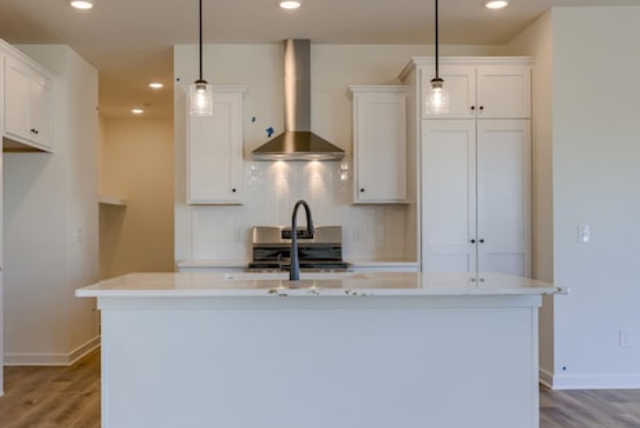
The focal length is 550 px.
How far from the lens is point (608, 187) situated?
404cm

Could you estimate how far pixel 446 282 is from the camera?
2544 mm

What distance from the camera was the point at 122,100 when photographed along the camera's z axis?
650 centimetres

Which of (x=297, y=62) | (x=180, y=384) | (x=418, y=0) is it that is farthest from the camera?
(x=297, y=62)

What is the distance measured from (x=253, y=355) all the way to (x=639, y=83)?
340cm

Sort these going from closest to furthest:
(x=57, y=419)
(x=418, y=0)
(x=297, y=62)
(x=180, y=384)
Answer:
(x=180, y=384) < (x=57, y=419) < (x=418, y=0) < (x=297, y=62)

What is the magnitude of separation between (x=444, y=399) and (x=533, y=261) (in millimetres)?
2104

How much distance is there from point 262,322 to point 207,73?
2.89 metres

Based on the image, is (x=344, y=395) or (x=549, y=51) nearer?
(x=344, y=395)

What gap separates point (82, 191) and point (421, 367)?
144 inches

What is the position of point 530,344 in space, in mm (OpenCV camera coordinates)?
(958, 598, 2561)

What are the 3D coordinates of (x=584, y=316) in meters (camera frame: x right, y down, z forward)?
(1.86, 0.73, 4.00)

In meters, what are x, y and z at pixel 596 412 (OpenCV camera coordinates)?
(1.69, 1.21, 3.43)

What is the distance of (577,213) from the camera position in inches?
158

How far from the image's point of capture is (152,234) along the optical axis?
7.42 m

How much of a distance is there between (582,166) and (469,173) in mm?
762

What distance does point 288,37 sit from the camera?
4.60m

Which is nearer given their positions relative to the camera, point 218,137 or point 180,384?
point 180,384

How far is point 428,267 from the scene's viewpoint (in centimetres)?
421

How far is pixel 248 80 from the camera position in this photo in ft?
15.6

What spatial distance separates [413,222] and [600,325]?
1.50 metres

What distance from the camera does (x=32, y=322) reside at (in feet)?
14.6

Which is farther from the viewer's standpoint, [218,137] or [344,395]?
[218,137]
